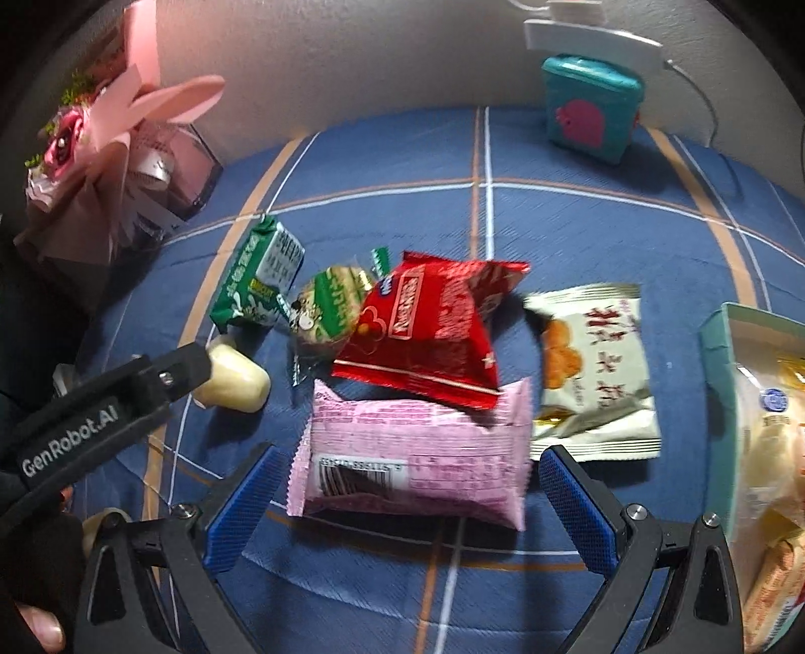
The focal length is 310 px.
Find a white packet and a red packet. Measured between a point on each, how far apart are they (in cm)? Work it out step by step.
White packet: at (599, 412), depth ≈ 11.5 cm
Red packet: at (420, 337), depth ≈ 11.9 cm
Gap across the image ≈ 8.5 cm
Depth gap = 11.9 - 11.5 = 0.4 cm
Distance = √(gap across the image² + depth gap²) = √(8.5² + 0.4²) = 8.5 cm
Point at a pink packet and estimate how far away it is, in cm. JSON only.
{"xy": [417, 457], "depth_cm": 10.8}
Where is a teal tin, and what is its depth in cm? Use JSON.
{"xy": [577, 114], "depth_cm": 16.1}
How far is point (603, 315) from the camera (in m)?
0.124
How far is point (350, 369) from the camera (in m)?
0.136
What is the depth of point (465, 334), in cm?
11.2
